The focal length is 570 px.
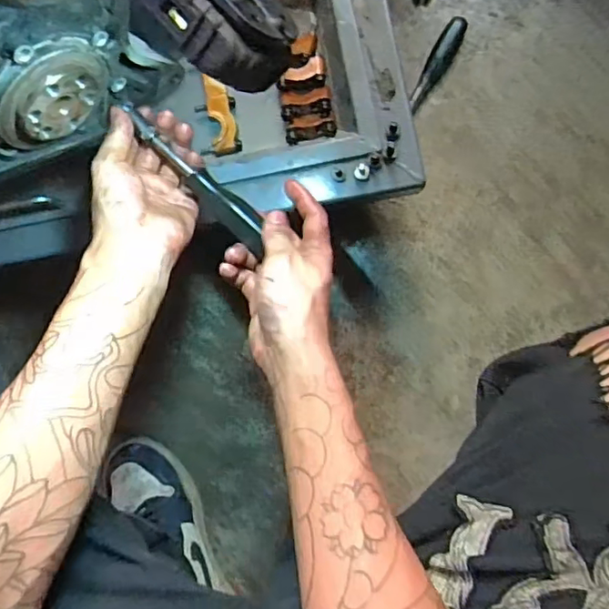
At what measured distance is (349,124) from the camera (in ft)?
1.70

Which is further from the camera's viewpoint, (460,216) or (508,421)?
(460,216)

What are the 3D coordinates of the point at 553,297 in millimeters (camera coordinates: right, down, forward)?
(289, -11, 662)

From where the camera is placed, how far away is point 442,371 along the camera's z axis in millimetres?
664

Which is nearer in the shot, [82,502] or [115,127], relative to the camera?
[82,502]

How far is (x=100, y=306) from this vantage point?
0.39 m

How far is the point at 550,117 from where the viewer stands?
0.64 metres

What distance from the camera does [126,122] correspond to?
441 mm

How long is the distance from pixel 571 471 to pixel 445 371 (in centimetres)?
32.8

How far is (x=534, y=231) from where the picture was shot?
662 millimetres

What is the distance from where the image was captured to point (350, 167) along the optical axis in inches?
19.98

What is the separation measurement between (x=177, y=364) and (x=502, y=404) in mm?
440

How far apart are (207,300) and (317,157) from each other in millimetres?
264

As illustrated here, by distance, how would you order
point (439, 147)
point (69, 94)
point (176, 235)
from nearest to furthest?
point (69, 94)
point (176, 235)
point (439, 147)

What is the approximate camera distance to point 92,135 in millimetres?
442

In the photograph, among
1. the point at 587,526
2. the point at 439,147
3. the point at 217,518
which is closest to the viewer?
the point at 587,526

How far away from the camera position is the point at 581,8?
2.067 ft

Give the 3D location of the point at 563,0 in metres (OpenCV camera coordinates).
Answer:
(0.307, -0.359, 0.629)

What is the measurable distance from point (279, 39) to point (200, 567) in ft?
1.84

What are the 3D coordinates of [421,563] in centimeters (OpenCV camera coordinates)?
(7.2, 15.4, 36.9)

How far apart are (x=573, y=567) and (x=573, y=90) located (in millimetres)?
532

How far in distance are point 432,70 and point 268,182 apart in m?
0.28

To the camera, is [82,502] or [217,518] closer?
[82,502]
